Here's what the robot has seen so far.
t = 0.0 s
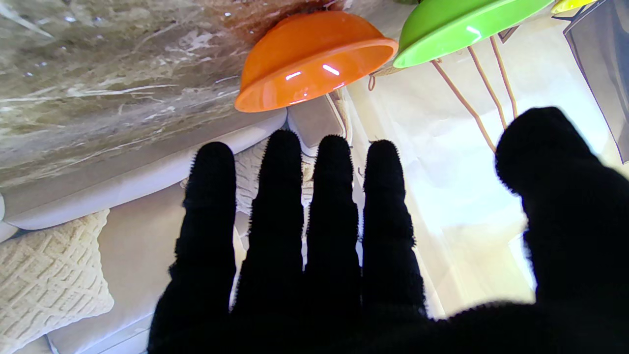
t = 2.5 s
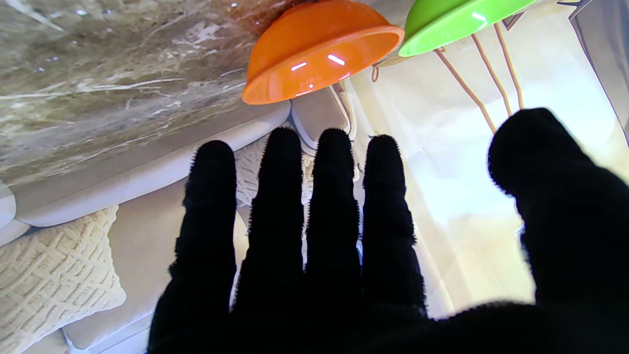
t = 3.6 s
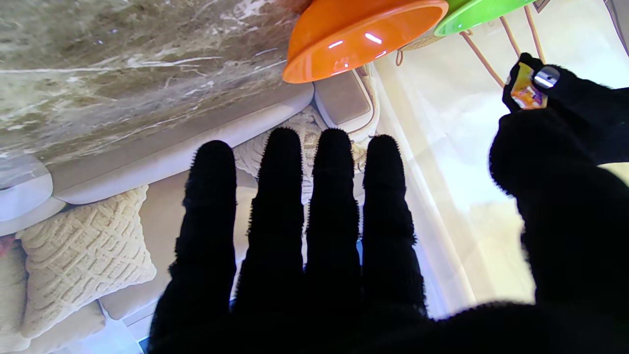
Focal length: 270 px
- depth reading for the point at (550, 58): 25.7 inches
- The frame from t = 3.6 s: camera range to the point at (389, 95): 22.3 inches
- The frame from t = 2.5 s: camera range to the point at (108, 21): 5.8 inches
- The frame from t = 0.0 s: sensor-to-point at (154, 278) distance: 18.5 inches
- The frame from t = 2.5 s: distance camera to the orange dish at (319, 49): 6.9 inches
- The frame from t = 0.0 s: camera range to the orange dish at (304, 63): 6.9 inches
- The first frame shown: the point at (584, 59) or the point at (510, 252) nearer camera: the point at (510, 252)
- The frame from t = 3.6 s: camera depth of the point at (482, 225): 22.0 inches
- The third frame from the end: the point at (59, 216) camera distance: 17.9 inches
